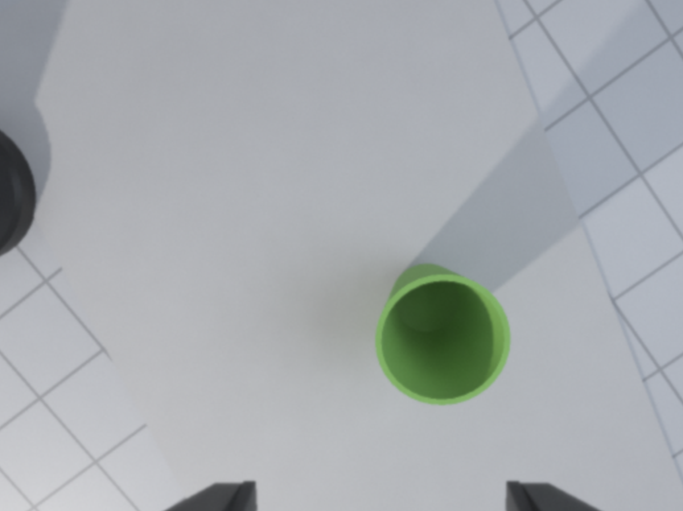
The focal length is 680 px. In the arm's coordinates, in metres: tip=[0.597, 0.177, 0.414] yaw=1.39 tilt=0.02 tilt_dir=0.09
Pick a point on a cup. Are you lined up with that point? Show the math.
Cup: at (441, 336)
Where the gripper would land: (375, 249)
Offset right in the picture ≈ 0.040 m
Offset up in the picture ≈ -0.052 m
Picture right, in the arm's axes = (cos(yaw), sin(yaw)) = (cos(1.39), sin(1.39)) = (0.180, 0.984)
Picture up, in the arm's axes = (-sin(yaw), cos(yaw)) = (-0.984, 0.180)
Move = offset right · picture right + offset up · picture up = 0.040 · (0.180, 0.984) + (-0.052) · (-0.984, 0.180) = (0.058, 0.030) m
Target = tip + move = (0.597, 0.177) + (0.058, 0.030) = (0.655, 0.207) m
Length of the move = √(0.058² + 0.030²) = 0.065 m
Lined up (within 0.02 m)? 0.065 ≥ 0.02, so no
